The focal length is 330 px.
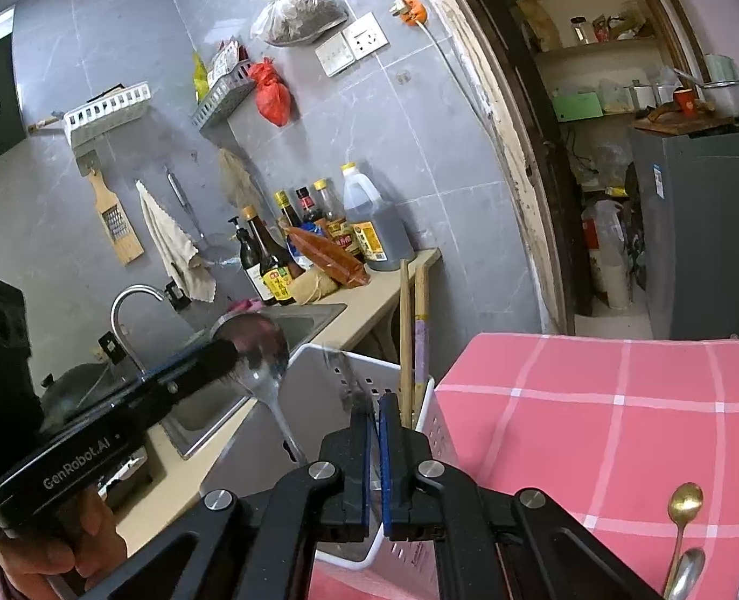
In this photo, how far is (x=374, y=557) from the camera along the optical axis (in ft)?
0.327

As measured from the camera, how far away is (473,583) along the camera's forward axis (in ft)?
0.126

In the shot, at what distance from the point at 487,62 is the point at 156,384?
647mm

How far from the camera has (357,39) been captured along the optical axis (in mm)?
526

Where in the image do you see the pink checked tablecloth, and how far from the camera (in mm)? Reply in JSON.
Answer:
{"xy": [607, 420], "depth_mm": 205}

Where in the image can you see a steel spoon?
(685, 576)

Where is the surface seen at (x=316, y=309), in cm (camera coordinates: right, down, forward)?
(-11.2, 2.0, 69.4)

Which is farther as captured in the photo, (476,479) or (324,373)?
(476,479)

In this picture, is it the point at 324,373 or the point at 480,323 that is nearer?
the point at 324,373

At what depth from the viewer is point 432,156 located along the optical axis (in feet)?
2.025

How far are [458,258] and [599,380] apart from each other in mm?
508

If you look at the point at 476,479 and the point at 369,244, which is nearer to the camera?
the point at 476,479

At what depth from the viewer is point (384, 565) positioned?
10.6 cm

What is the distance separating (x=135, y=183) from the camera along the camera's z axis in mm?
697

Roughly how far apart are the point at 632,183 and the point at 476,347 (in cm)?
135.9

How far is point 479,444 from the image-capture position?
265mm

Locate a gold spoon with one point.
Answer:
[685, 501]

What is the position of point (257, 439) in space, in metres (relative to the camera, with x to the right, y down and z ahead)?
(-0.059, 0.072, 0.155)

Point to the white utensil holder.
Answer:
(435, 431)

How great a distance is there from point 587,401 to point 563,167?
48.78 inches

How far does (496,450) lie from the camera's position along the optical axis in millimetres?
250
